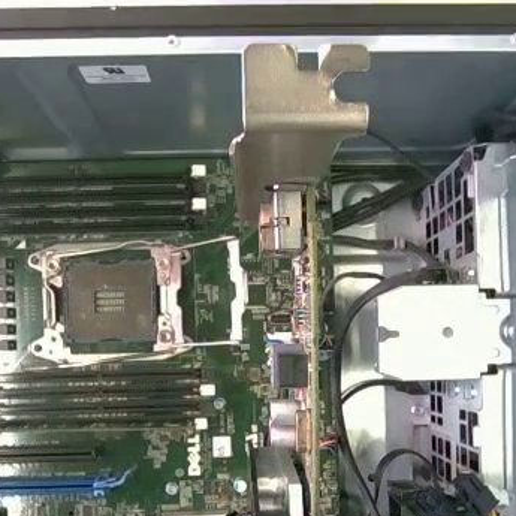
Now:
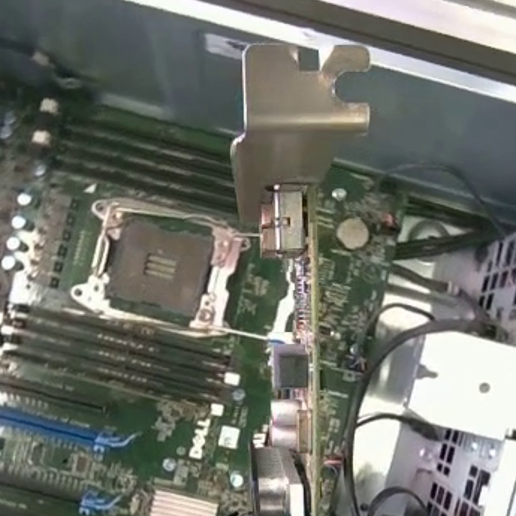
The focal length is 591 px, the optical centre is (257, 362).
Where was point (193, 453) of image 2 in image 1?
[192, 472]
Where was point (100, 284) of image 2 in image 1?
[57, 334]
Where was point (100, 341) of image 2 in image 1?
[72, 389]
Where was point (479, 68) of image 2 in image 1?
[346, 27]
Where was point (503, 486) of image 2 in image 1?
[492, 422]
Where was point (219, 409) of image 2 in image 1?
[203, 422]
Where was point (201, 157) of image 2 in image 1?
[120, 185]
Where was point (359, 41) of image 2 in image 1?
[223, 34]
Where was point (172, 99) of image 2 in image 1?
[74, 137]
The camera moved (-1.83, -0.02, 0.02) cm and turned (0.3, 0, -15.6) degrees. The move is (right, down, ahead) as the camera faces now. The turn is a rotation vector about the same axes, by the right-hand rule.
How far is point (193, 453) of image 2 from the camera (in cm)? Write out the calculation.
In image 1: (192, 472)
Lens distortion: small
Corrected for the turn = (192, 472) rotated by (-0.3, 0, 15.6) degrees = (164, 454)
Shift in x = 164 − 193 = -29 px
Pixels from centre = 164 − 257 = -93 px
Depth = (focal length × move right − pixels from centre × move ahead) / shift = (591 × (-1.83) − (-93) × 0.02) / (-29) = (-1081.53 − (-1.86)) / (-29) = -1079.67 / (-29) = 37.2 cm
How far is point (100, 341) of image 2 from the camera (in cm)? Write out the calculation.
In image 1: (72, 389)
Lens distortion: small
Corrected for the turn = (72, 389) rotated by (-0.3, 0, 15.6) degrees = (71, 341)
Shift in x = 71 − 100 = -29 px
Pixels from centre = 71 − 257 = -186 px
Depth = (focal length × move right − pixels from centre × move ahead) / shift = (591 × (-1.83) − (-186) × 0.02) / (-29) = (-1081.53 − (-3.72)) / (-29) = -1077.81 / (-29) = 37.2 cm
